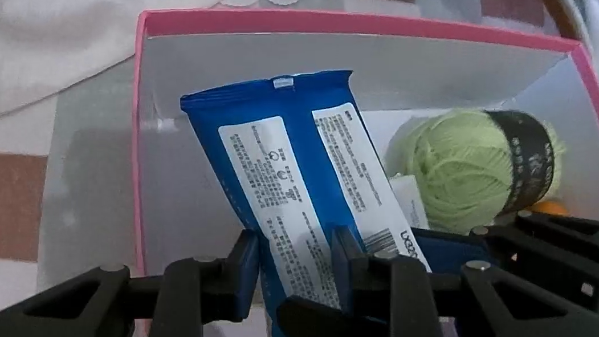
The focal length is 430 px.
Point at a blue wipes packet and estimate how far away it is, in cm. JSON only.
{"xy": [287, 144], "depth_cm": 16.1}
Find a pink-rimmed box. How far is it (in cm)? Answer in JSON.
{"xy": [410, 67], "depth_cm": 24.9}
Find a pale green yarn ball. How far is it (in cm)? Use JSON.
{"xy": [458, 154], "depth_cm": 23.3}
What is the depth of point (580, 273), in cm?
11.7
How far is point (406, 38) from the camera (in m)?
0.22
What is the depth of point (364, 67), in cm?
24.1
